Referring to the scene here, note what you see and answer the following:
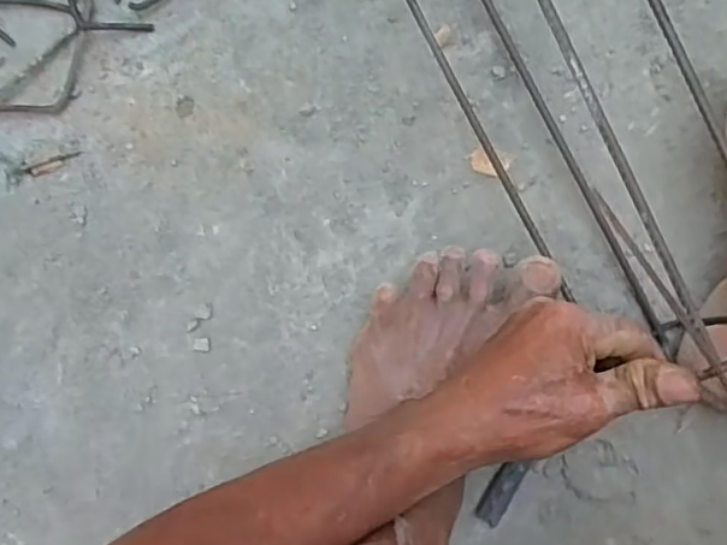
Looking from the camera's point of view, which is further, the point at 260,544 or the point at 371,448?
the point at 371,448

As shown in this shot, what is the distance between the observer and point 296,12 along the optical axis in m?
0.454

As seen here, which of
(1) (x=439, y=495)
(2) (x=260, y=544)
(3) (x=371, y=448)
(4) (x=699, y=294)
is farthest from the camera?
(4) (x=699, y=294)

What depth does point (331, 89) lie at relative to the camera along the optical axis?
45.6cm

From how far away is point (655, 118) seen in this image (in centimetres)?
44.3

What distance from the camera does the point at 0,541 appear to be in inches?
18.50

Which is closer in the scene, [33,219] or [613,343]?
[613,343]

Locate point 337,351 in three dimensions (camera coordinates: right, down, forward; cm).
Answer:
(-1.7, 5.2, 45.3)

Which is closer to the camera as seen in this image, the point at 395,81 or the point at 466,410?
the point at 466,410

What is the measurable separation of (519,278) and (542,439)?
0.365 feet

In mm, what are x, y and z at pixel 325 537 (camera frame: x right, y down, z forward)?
(-16, 110, 284)

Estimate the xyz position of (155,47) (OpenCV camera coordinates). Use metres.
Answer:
(-0.139, -0.150, 0.464)

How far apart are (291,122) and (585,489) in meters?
0.305

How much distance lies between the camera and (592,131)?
1.463ft

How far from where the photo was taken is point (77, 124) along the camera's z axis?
1.531 ft

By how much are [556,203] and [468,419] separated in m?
0.181

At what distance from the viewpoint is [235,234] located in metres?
0.460

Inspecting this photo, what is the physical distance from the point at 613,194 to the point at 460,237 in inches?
3.87

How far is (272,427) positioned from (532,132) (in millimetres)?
256

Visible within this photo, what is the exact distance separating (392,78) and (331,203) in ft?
0.293

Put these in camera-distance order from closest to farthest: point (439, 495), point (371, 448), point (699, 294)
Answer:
point (371, 448), point (439, 495), point (699, 294)

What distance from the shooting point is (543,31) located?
1.477 ft

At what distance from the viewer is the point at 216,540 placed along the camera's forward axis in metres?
0.270
